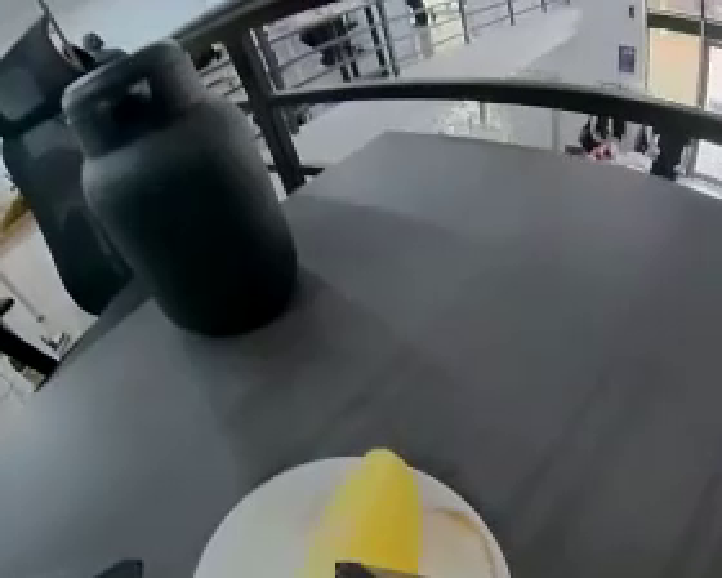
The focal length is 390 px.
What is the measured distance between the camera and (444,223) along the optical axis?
1.231ft

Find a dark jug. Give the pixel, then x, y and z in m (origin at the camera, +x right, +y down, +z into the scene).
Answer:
[179, 184], at (-0.115, -0.074, 0.243)

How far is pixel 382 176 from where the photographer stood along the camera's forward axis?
472mm

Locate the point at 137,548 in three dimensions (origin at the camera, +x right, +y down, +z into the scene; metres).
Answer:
(-0.130, 0.157, 0.176)

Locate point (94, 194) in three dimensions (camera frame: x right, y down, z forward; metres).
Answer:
(-0.180, -0.076, 0.236)

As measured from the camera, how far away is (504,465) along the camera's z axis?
19.7 cm

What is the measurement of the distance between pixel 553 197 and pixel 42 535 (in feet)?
1.706

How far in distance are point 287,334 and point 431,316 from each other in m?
0.109

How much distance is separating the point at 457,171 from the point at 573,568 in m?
0.384

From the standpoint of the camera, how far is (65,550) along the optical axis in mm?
171

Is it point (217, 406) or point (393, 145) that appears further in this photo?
point (393, 145)

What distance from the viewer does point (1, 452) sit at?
0.245m

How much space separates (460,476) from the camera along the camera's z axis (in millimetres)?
196

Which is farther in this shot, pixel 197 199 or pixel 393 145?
pixel 393 145

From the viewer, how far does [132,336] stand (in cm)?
34.1

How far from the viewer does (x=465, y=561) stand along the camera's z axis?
0.509 ft

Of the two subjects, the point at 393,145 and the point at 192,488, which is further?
the point at 393,145
